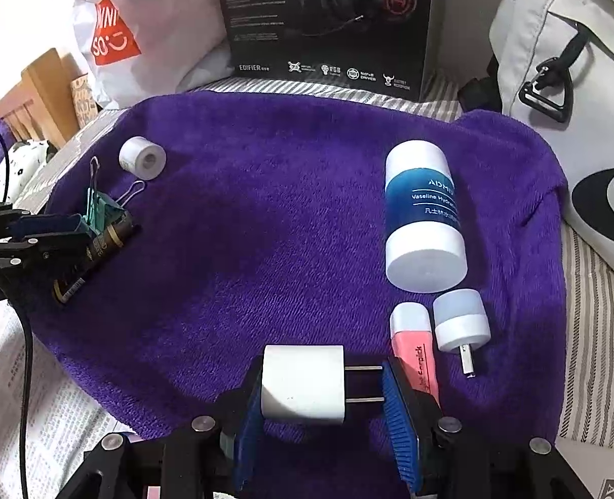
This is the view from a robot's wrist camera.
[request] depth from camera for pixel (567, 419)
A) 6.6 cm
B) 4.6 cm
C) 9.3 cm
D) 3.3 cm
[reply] C) 9.3 cm
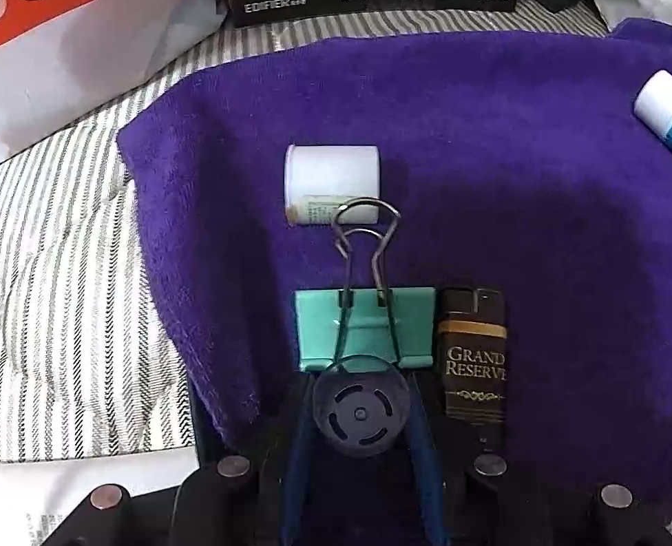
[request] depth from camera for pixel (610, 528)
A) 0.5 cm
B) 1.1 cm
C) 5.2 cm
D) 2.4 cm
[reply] C) 5.2 cm
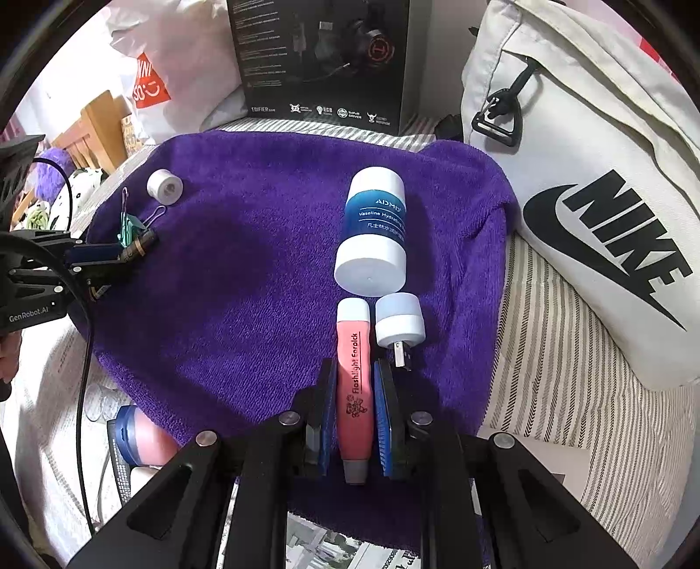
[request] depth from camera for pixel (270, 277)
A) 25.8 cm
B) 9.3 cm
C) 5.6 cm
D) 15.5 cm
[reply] D) 15.5 cm
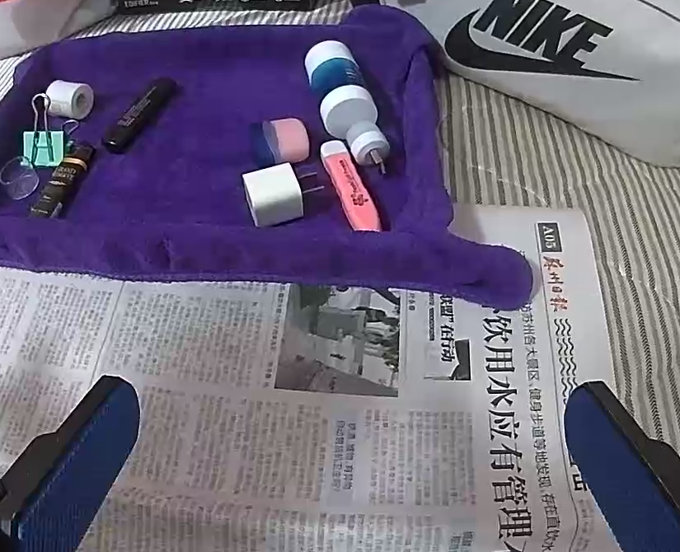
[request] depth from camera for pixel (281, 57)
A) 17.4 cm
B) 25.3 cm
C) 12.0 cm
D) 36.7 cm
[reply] D) 36.7 cm
